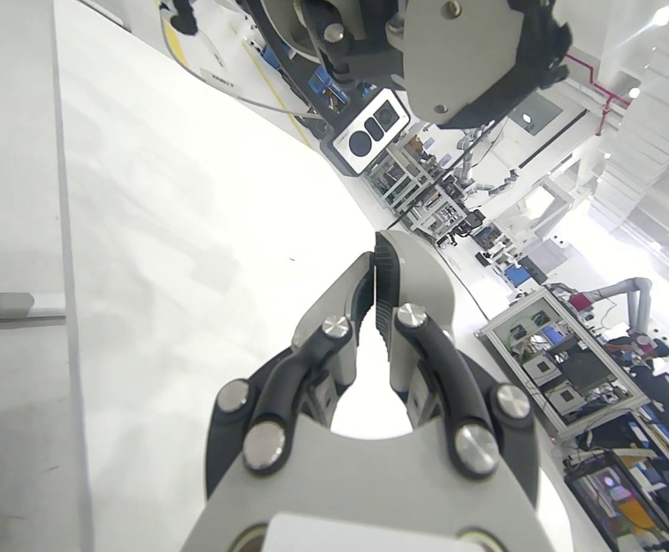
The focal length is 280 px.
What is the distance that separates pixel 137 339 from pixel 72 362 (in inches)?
1.29

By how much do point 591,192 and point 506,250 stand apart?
2.130 metres

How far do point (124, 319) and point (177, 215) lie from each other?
0.438 feet

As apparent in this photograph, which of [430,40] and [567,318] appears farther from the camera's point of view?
[567,318]

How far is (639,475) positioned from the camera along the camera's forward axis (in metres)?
2.197

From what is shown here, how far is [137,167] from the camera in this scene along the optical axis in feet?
1.048

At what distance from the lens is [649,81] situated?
10.549 ft

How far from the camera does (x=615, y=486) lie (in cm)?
212.8

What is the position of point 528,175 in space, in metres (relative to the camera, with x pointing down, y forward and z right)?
(-2.223, 5.386, 4.272)

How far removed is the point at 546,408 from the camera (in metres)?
2.635

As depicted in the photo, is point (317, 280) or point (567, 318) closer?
point (317, 280)

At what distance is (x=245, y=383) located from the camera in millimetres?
79

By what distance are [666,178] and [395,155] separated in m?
5.454

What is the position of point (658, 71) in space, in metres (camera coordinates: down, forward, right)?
(-2.861, 3.033, 4.536)

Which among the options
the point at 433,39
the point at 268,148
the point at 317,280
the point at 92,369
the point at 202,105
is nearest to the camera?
the point at 433,39

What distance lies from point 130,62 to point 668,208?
26.811 feet

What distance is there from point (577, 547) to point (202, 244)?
2.860 meters

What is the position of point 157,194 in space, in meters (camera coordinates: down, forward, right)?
(-0.088, 0.315, -0.182)

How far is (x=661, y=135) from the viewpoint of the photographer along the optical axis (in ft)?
11.606

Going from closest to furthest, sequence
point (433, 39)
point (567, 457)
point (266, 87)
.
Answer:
point (433, 39)
point (567, 457)
point (266, 87)

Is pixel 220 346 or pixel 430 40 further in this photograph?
pixel 220 346

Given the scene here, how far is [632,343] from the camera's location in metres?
2.669

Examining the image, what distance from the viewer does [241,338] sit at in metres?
0.272
